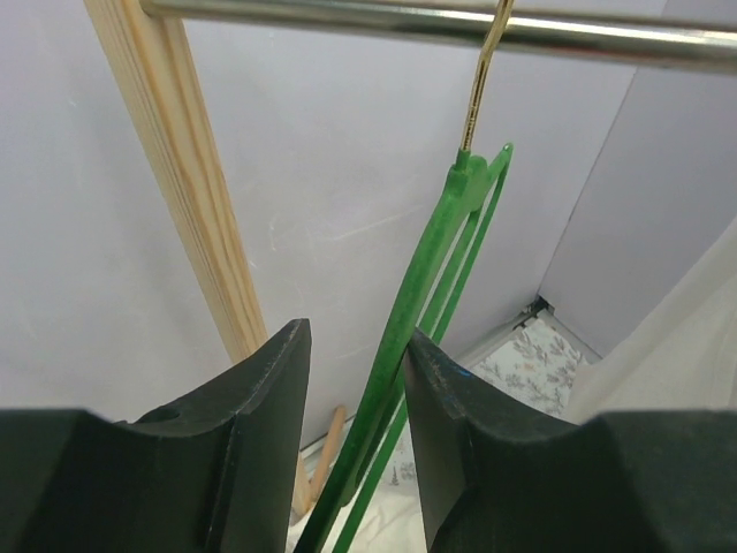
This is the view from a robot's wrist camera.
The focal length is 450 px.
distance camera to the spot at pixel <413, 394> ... 122 mm
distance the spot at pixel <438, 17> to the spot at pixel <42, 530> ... 105 mm
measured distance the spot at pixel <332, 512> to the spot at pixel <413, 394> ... 39 mm
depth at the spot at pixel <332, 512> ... 123 mm
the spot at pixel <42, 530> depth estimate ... 31 mm
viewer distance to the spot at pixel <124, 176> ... 248 mm
